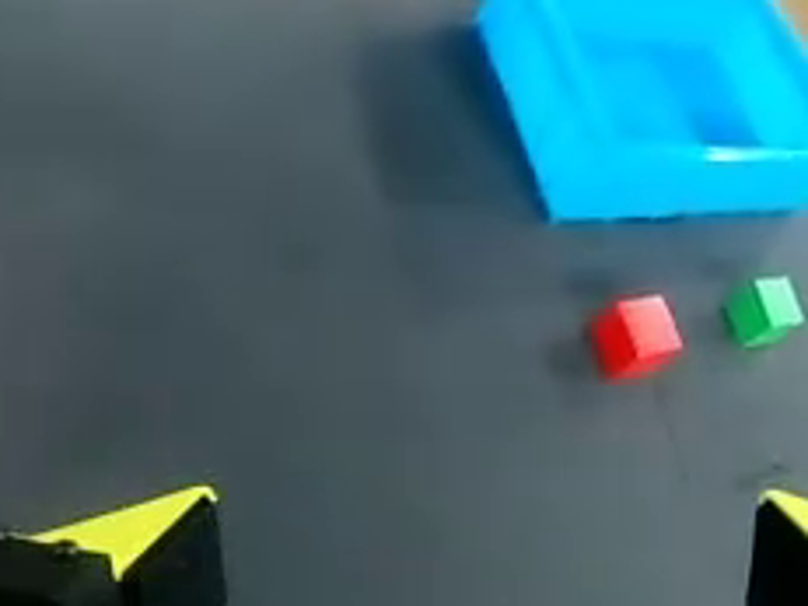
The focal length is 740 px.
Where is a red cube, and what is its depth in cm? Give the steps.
Location: (634, 338)
Edge pixels: (599, 354), (674, 317)
Apparent size = √((674 - 599)² + (354 - 317)²) = 84 px
True size ≈ 4.1 cm
Distance = focal length · true size / apparent size = 740 · 4.1 / 84 = 36.1 cm
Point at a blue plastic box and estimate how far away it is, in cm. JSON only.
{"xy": [666, 92], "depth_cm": 50.3}
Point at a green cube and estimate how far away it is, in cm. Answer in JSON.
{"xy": [767, 306], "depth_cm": 39.2}
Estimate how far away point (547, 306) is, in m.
0.369
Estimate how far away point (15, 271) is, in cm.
26.4
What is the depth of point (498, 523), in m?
0.294
